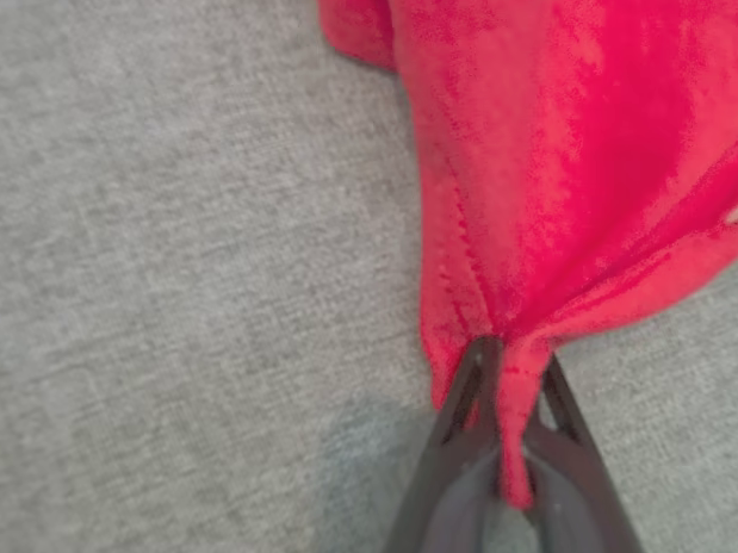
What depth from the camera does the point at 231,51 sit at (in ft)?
0.337

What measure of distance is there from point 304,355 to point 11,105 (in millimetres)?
57

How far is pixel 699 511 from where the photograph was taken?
92 millimetres

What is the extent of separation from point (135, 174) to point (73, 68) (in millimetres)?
19

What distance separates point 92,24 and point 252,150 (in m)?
0.031

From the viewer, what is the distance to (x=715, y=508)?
0.092 meters

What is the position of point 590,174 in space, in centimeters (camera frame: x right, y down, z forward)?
(3.8, -1.8, 9.8)

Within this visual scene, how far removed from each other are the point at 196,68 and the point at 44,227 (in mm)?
33

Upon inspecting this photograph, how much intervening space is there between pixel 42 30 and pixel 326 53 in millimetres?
42

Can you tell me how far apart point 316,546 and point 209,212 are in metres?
0.054

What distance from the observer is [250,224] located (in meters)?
0.098

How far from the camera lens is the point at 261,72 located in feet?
0.335

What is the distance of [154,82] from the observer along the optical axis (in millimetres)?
102

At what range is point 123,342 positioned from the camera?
3.73 inches

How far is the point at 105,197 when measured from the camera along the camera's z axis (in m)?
0.098

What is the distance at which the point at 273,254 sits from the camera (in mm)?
97

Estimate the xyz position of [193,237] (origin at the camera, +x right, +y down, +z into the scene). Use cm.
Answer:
(-2.6, -0.6, 9.7)

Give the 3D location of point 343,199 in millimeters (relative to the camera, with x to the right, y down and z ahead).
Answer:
(-4, -12, 99)
